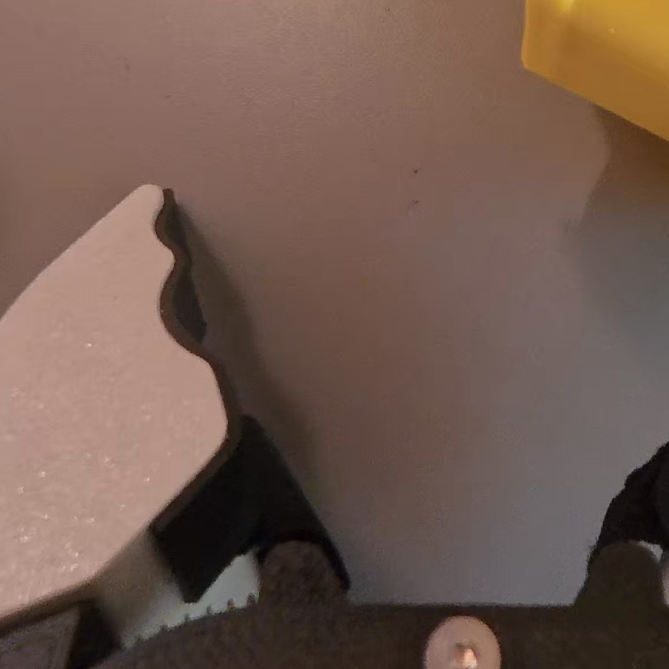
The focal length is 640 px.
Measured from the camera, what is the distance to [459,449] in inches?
5.27

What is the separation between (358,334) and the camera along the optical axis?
138 mm

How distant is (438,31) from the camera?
0.443 feet

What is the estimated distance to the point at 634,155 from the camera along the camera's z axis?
126 mm

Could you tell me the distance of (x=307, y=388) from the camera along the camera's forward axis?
0.459 ft

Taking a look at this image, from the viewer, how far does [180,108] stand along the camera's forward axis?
146 mm

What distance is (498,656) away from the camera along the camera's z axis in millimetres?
54

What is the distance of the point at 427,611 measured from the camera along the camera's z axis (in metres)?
0.058

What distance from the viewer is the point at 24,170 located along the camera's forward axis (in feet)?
0.499
